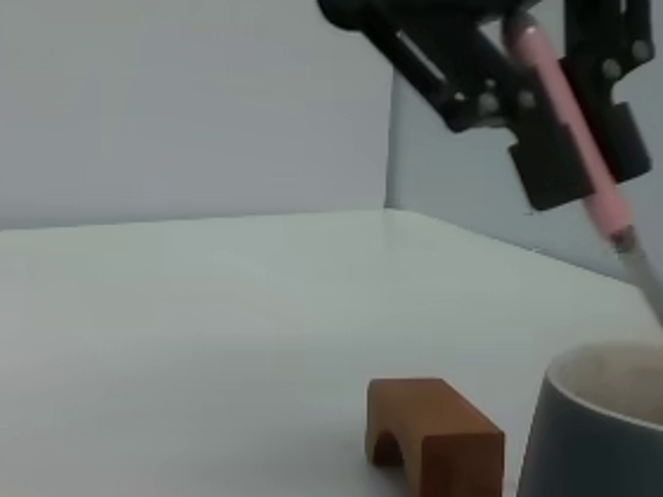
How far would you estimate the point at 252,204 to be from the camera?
97.0 centimetres

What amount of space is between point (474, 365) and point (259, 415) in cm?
12.6

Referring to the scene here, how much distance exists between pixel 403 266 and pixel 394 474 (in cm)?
33.4

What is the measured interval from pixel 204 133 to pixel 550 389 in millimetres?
635

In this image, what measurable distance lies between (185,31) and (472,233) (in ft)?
0.753

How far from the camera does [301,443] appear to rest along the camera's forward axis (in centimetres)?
54.2

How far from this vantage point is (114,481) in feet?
1.630

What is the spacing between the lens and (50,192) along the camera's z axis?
905mm

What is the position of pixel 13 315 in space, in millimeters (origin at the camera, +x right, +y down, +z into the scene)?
(-152, 32, 690)

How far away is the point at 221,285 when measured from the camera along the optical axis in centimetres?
77.3

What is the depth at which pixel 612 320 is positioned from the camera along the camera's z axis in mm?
747

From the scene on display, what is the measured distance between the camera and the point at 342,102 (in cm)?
98.3

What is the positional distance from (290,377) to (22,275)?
0.705ft

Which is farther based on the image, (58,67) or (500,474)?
(58,67)

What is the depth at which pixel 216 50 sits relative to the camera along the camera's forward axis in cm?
93.2

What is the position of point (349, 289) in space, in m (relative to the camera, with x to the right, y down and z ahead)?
(0.010, 0.022, 0.778)

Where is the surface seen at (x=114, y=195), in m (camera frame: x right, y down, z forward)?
(-0.140, -0.034, 0.925)

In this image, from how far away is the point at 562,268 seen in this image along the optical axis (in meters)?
0.858

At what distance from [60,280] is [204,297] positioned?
8.0 centimetres

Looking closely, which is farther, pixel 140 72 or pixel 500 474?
pixel 140 72

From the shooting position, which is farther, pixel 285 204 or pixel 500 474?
pixel 285 204
